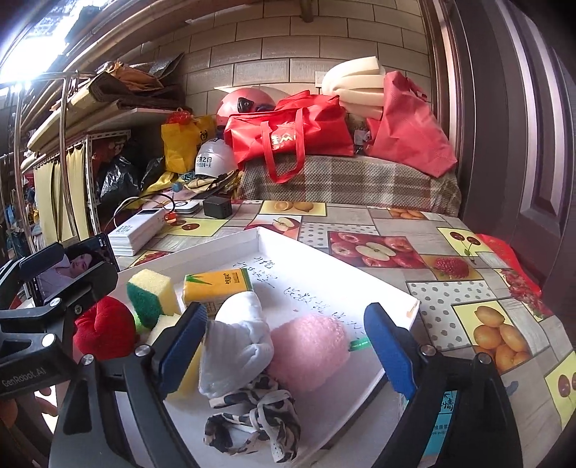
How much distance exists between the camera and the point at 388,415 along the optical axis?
0.118 meters

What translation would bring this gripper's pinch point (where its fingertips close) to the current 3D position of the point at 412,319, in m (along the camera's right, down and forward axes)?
(0.108, 0.028, 0.030)

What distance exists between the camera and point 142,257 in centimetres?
32.5

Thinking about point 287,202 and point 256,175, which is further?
point 256,175

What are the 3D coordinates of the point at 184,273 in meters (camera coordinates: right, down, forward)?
(-0.132, 0.038, 0.268)

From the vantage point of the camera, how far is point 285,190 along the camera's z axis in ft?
2.275

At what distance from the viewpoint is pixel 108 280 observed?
0.095 m

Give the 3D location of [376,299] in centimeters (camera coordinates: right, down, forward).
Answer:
(9.2, 5.7, 20.9)

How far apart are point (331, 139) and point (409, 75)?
0.640 meters

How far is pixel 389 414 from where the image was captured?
0.118 meters

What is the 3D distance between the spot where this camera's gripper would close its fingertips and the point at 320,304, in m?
0.119

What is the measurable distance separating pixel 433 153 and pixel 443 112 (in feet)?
1.036

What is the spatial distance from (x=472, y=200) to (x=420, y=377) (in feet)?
2.548

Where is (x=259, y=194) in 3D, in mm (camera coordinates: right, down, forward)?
(-85, -165, 721)

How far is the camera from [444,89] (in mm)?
527

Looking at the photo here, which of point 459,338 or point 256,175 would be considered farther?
point 256,175

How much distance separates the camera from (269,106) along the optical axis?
71.5cm

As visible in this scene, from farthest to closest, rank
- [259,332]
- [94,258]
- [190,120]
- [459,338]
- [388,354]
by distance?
[190,120], [94,258], [459,338], [259,332], [388,354]

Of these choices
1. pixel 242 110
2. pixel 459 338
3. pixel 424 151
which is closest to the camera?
pixel 459 338

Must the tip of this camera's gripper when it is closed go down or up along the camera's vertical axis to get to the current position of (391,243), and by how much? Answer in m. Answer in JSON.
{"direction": "up", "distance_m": 0.037}

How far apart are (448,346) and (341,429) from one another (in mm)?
145

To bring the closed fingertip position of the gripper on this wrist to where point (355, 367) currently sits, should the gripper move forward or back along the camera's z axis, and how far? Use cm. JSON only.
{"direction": "forward", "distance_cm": 3.3}

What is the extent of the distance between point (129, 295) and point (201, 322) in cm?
11.8

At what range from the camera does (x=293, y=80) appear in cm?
80.4

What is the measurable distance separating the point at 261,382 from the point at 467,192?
793mm

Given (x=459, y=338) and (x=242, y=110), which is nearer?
(x=459, y=338)

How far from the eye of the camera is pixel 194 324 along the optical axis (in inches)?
3.74
